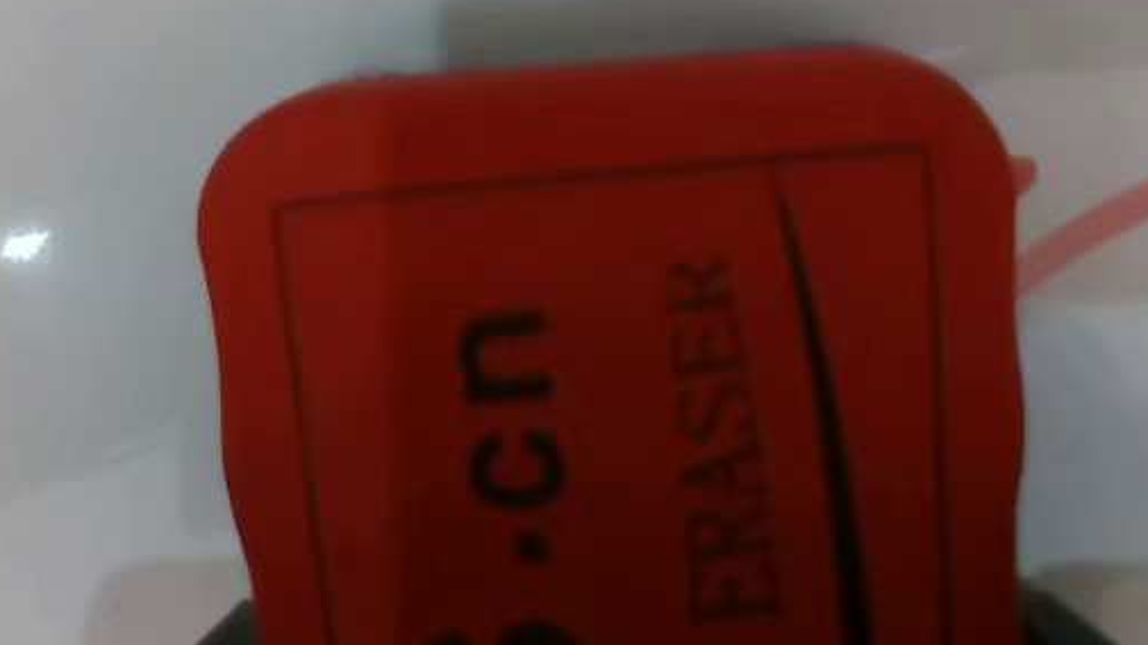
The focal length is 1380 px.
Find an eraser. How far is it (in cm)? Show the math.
Pixel: (617, 439)
Edges: (223, 446), (1019, 446)
Span in the image = 1019 − 223 = 796 px
True span ≈ 4.9 cm
Distance = focal length × true span / span in the image = 1380 × 4.9 / 796 = 8.5 cm
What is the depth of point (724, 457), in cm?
8.5
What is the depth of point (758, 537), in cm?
8.6
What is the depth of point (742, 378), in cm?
8.5
